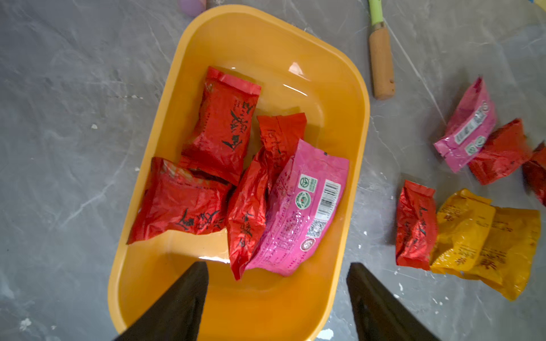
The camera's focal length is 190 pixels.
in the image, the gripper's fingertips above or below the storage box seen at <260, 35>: below
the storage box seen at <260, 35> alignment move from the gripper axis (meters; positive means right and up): (-0.01, 0.11)
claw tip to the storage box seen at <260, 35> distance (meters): 0.17
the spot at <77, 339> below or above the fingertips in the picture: below
